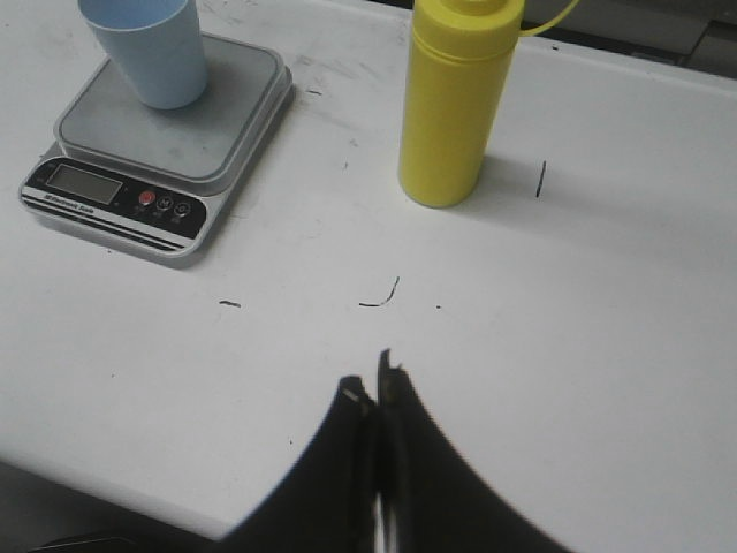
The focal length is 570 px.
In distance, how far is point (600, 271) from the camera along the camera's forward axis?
1.368ft

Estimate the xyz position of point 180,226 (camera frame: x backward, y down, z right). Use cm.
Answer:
(-40.8, -2.6, -13.2)

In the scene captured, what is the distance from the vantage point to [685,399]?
369 mm

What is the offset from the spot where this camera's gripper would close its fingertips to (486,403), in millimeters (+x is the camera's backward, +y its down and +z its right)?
(-251, 59, 76)

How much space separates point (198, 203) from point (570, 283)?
10.91 inches

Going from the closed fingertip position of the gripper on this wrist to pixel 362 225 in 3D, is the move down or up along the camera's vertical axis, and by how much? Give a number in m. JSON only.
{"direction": "up", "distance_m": 0.061}

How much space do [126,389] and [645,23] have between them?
517 millimetres

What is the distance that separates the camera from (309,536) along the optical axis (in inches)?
2.47

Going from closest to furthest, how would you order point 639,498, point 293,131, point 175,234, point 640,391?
1. point 639,498
2. point 640,391
3. point 175,234
4. point 293,131

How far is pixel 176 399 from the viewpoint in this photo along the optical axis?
0.368 metres

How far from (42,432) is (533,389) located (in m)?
0.313

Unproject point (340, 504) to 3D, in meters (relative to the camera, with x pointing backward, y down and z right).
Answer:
(-0.070, 0.029, -0.003)

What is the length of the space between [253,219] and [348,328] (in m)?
0.117

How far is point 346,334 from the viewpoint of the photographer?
39.1cm

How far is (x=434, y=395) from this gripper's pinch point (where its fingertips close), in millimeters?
263

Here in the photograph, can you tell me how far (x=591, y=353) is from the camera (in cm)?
38.5

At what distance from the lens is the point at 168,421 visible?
36.0 cm

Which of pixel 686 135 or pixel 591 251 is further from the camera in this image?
pixel 686 135

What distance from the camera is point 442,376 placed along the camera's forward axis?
0.377 metres

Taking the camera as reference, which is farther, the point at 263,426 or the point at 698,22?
the point at 698,22

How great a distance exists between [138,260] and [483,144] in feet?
0.861

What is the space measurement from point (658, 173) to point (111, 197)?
426 millimetres

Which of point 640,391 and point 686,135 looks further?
point 686,135

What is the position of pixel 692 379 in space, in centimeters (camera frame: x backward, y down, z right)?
(-37.6, 7.7, 21.5)

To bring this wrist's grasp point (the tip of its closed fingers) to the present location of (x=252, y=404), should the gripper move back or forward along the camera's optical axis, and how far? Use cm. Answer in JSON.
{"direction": "forward", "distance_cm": 25.0}

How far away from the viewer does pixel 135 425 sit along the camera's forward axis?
359 mm

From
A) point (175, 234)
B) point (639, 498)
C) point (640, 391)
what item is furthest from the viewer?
point (175, 234)
